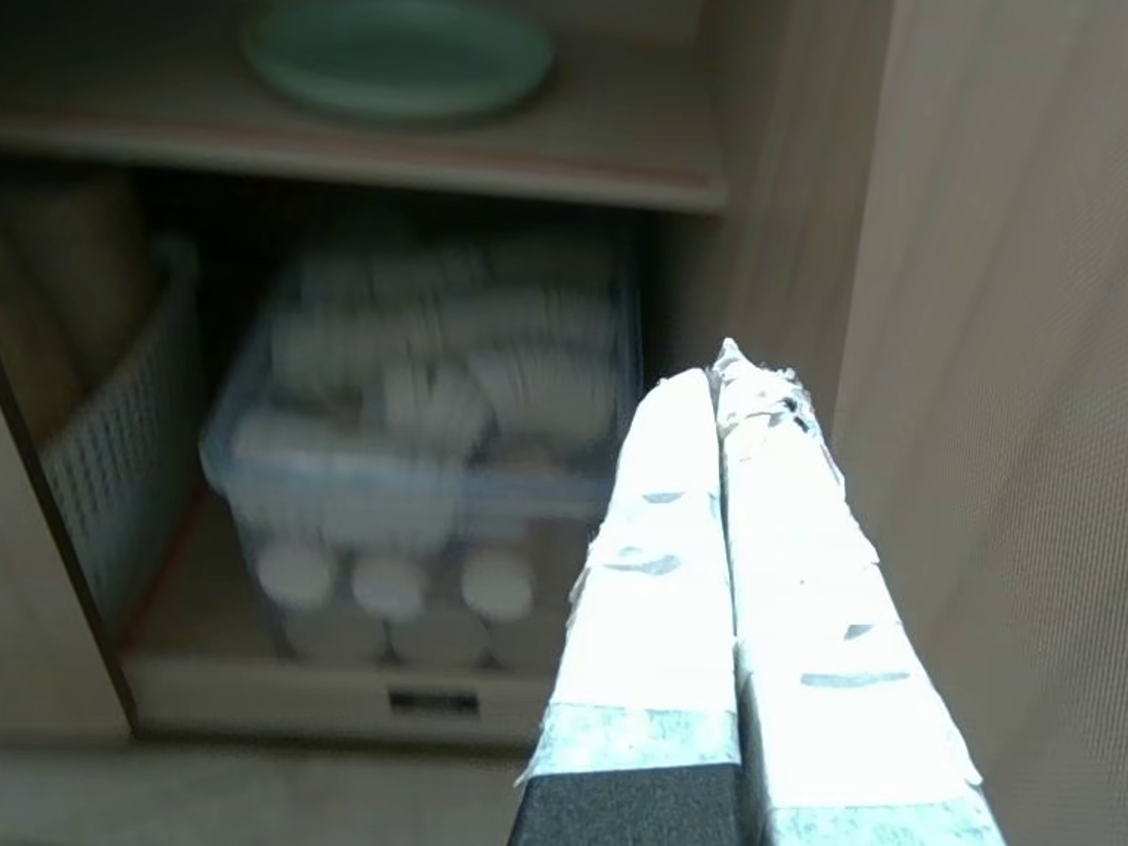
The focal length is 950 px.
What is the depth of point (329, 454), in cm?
64.8
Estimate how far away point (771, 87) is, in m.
0.47
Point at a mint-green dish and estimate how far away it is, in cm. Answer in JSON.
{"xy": [374, 53], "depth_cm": 64.5}
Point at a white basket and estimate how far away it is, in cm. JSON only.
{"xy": [118, 459], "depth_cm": 73.0}
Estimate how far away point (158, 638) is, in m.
0.73
